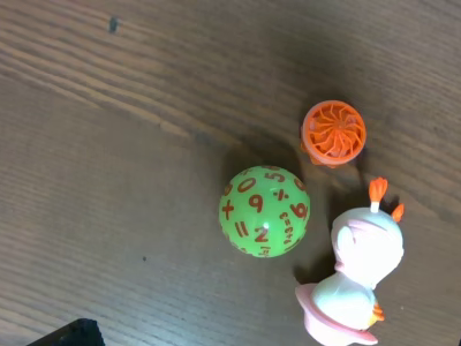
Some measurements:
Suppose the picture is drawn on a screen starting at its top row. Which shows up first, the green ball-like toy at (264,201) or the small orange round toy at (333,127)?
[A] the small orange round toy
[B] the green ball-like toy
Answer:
A
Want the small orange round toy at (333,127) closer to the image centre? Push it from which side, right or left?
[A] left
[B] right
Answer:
B
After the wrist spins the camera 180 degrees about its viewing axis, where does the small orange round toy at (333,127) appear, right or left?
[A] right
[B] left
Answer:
B
